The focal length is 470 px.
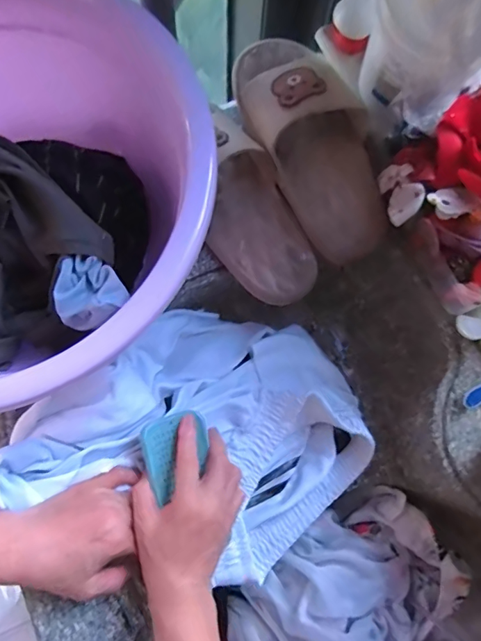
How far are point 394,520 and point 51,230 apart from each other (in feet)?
1.650

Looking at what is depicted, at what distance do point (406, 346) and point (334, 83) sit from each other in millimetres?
316

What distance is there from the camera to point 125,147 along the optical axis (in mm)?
562

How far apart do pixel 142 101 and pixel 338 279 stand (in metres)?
0.315

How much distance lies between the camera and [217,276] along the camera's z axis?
52.1cm

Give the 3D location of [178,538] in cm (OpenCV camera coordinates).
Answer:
(-5.2, 18.6, 39.0)

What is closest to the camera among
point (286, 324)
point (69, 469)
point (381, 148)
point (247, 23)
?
point (69, 469)

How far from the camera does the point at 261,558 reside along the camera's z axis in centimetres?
50.3

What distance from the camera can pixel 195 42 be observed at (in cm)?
74.4

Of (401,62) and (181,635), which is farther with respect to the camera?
(401,62)

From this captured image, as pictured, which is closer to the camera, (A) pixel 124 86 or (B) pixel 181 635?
(B) pixel 181 635

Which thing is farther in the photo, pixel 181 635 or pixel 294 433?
pixel 294 433

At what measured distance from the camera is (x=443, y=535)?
60.0 cm

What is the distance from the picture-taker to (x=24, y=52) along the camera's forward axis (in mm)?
457

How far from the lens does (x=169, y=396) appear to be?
1.708 feet

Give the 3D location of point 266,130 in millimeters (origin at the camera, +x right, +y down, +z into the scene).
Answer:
(26, -191, 474)

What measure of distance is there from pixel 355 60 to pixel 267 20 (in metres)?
0.147

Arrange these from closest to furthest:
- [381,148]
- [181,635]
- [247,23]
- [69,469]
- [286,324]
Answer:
[181,635] < [69,469] < [381,148] < [286,324] < [247,23]

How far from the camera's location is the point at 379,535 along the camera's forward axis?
555 mm

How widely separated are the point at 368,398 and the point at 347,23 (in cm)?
44.4

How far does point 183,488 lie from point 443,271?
0.337 meters

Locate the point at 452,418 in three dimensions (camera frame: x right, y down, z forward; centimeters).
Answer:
(22.0, 10.2, 48.3)

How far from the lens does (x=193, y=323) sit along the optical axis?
0.539m
